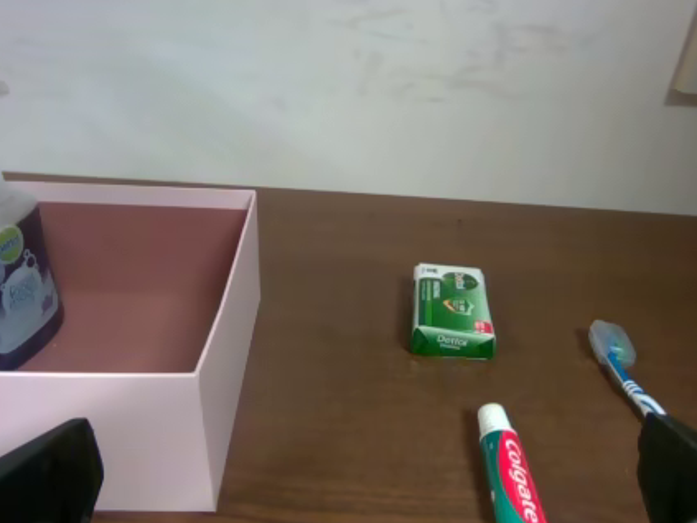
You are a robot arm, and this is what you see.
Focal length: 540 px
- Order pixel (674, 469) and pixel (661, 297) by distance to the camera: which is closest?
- Pixel (674, 469)
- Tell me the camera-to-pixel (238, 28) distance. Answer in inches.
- About 21.4 inches
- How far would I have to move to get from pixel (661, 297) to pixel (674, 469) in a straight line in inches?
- About 17.3 inches
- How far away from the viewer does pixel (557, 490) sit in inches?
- About 11.3 inches
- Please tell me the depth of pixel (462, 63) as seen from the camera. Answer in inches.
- About 21.9 inches
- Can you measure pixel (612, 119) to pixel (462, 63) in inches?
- About 7.1 inches
